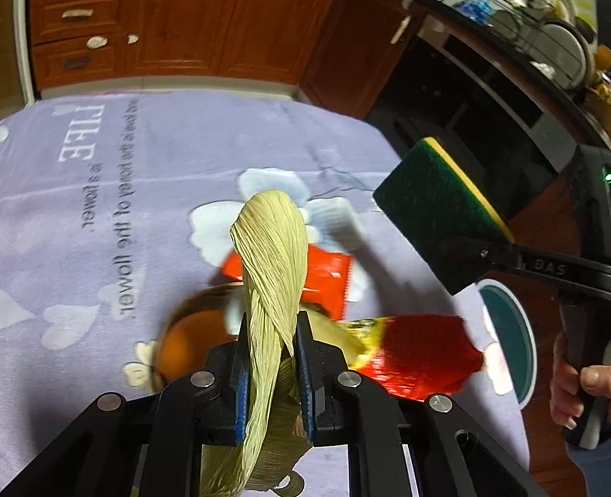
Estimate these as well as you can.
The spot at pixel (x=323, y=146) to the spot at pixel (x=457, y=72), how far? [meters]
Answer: Close to 0.596 m.
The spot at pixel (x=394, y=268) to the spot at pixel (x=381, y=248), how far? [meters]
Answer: Close to 0.025 m.
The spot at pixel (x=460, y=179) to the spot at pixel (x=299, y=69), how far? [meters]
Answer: Close to 1.348 m.
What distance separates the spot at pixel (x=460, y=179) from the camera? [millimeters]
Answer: 198 mm from the camera.
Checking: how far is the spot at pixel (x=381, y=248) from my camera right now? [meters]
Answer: About 0.308 m from the camera.
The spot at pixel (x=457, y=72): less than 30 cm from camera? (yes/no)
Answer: no
